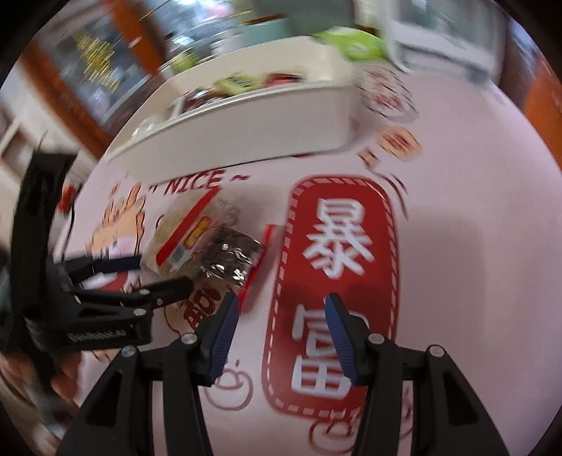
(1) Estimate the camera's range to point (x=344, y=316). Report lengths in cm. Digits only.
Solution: 9.4
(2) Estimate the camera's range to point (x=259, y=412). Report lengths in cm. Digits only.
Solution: 12.5
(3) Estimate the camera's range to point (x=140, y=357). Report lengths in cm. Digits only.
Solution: 6.3
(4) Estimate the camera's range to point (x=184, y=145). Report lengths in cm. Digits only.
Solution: 20.0
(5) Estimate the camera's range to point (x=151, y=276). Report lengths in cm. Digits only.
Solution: 20.2
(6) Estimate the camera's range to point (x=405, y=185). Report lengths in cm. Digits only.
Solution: 17.6
